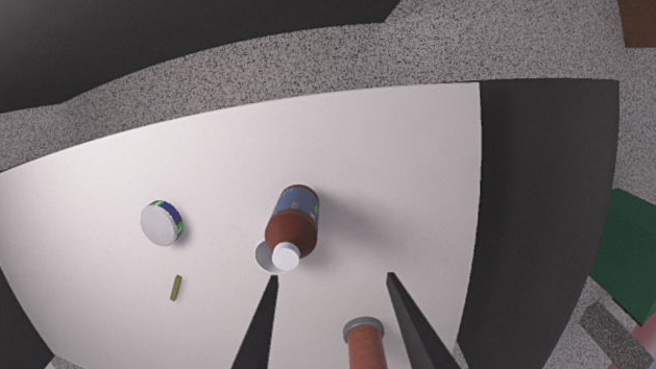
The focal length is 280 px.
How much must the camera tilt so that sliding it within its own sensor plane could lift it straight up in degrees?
72
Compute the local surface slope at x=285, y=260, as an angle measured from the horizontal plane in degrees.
0
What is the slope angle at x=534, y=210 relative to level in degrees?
90
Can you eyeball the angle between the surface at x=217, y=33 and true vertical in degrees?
0
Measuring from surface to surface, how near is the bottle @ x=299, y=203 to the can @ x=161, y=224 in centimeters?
19.0
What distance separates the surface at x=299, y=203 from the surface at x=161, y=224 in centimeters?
27.3
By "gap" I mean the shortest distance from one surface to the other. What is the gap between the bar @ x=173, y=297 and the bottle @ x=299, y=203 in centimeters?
27.7
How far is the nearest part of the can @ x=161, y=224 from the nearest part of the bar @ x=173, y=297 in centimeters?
8.6
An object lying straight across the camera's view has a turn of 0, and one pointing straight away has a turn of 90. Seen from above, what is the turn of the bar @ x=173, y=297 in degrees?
62
